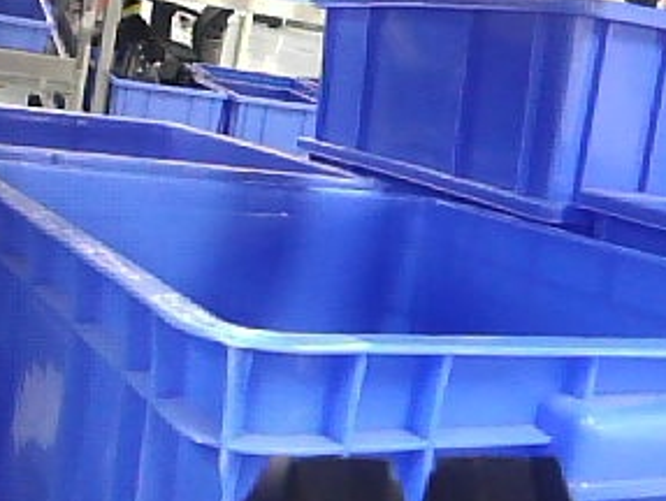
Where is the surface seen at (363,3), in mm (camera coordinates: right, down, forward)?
(32, -255, 1163)

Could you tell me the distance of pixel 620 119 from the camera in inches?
34.57

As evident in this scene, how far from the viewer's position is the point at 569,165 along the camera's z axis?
85.9 cm

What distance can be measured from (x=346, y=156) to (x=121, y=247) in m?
0.50

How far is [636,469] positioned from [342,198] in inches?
20.05

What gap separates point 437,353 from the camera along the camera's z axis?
30.1 cm

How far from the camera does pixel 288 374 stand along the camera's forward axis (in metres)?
0.28

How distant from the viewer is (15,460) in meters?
0.44

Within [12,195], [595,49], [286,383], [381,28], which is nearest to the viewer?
[286,383]

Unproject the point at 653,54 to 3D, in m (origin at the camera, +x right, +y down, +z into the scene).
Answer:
(0.252, -0.154, 0.878)

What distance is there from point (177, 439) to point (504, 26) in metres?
0.69

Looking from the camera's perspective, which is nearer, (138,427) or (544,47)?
(138,427)

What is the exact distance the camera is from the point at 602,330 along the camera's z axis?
615 millimetres

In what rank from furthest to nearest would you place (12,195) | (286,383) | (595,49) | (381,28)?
(381,28) > (595,49) > (12,195) > (286,383)

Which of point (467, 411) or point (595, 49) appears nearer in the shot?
point (467, 411)

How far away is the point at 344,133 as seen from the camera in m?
1.19

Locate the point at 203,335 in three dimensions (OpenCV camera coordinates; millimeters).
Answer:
(-32, 21, 283)

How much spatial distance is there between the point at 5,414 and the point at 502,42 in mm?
587

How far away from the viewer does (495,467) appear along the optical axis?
10.6cm

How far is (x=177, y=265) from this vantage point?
2.403 feet

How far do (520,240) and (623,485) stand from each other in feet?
1.24

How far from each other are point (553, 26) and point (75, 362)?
0.59 metres

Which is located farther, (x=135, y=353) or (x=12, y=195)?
(x=12, y=195)
